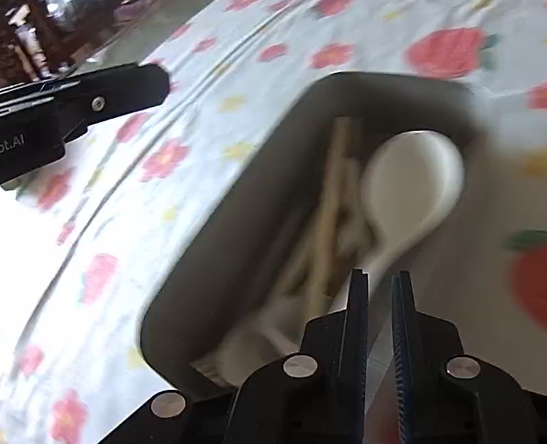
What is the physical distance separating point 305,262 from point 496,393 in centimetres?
17.9

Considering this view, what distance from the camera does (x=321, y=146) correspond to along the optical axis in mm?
281

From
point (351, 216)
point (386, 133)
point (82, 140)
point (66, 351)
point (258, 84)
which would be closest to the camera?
point (351, 216)

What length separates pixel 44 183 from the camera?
0.493 meters

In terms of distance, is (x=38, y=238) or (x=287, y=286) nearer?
(x=287, y=286)

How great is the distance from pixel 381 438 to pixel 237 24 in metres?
0.519

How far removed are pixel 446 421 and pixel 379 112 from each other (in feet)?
0.741

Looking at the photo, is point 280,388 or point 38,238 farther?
point 38,238

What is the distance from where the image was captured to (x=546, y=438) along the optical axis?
59 millimetres

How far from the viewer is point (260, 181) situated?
24.9 centimetres

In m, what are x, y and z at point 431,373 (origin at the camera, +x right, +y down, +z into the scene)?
(0.031, 0.032, 0.079)

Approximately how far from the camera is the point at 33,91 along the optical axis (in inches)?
6.98

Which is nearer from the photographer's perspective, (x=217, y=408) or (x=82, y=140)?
(x=217, y=408)

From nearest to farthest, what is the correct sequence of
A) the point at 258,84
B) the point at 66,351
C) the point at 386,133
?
1. the point at 386,133
2. the point at 66,351
3. the point at 258,84

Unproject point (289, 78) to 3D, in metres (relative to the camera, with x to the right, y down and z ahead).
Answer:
(0.012, -0.134, 0.383)

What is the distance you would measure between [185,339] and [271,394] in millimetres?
160

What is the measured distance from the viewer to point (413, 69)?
0.318 meters

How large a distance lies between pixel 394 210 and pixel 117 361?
8.26 inches

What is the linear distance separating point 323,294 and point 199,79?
34.0 cm

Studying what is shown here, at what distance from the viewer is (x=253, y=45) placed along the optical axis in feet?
1.513

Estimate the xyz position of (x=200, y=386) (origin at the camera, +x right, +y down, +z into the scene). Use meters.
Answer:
(-0.038, 0.079, 0.192)

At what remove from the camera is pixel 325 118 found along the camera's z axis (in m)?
0.275

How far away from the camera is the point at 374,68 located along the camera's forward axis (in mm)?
339
